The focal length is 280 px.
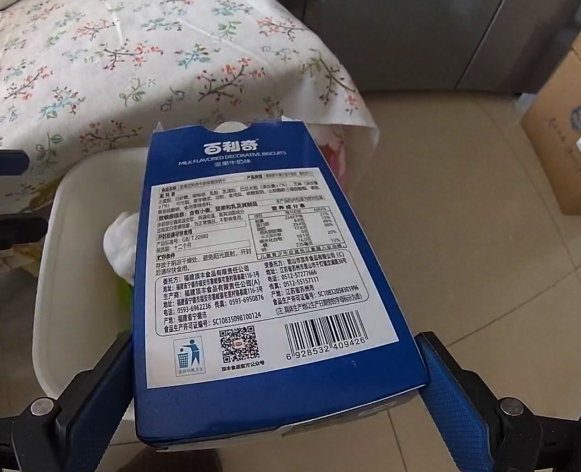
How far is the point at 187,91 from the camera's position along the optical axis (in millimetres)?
237

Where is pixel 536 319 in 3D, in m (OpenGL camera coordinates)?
(0.556, -0.187, -0.549)

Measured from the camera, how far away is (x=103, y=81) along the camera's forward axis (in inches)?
9.14

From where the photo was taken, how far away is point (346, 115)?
301 mm

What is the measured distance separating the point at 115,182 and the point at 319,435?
425mm

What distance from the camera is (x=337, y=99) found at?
29.5 centimetres

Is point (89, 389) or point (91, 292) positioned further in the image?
point (91, 292)

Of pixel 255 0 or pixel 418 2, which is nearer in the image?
pixel 255 0

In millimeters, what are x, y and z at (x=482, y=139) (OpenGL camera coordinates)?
(523, 261, -732)

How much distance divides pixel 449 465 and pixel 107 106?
0.692m

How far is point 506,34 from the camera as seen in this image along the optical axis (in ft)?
1.811

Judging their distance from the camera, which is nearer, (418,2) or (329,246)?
(329,246)

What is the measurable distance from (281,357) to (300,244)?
0.041 meters

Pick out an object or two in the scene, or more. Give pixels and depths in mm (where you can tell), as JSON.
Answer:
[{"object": "tissue", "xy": [119, 244]}, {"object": "blue biscuit box", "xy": [259, 258], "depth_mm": 108}, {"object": "bin", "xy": [58, 249], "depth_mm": 216}]

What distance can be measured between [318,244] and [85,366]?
0.249 meters

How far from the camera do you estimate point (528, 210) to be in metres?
0.663

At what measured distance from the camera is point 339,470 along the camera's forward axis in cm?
38.7

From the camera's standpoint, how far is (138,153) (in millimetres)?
256
